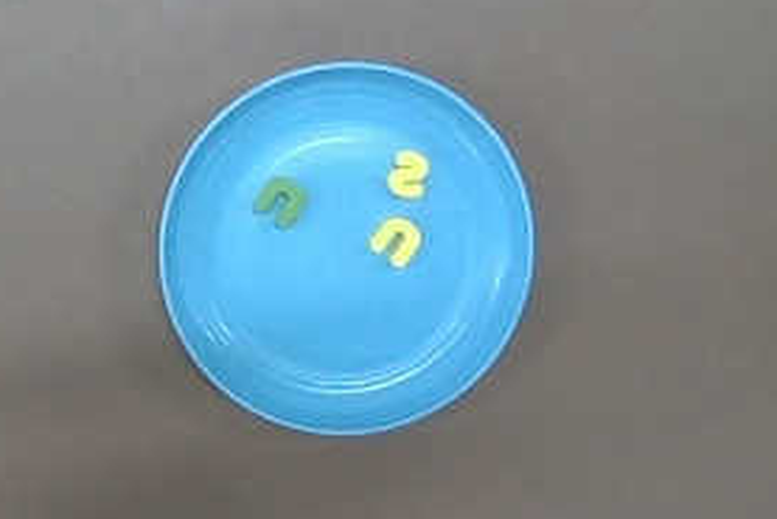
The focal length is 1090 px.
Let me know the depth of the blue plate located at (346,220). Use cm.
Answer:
58.7
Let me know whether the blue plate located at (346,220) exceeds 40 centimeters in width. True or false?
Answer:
False.
